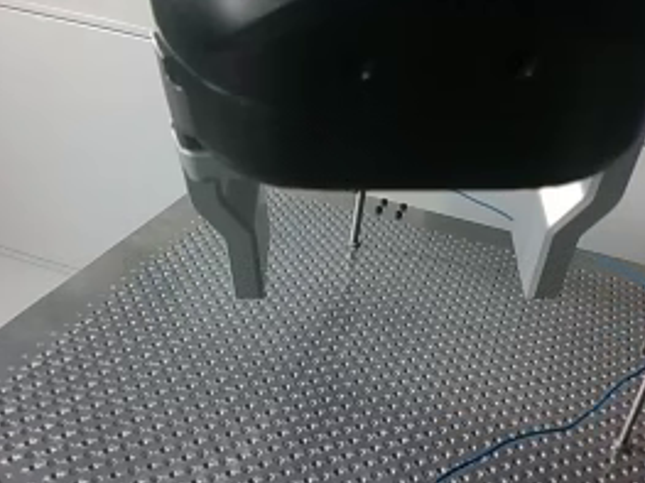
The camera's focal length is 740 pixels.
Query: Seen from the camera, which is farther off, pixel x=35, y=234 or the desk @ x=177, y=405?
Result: pixel x=35, y=234
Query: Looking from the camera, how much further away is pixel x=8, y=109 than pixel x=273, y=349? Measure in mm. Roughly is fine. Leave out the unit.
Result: 1126
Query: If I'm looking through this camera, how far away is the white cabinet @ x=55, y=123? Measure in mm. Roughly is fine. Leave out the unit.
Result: 1848
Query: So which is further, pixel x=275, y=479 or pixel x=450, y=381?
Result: pixel x=450, y=381
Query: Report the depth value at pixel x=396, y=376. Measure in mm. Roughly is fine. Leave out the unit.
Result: 736
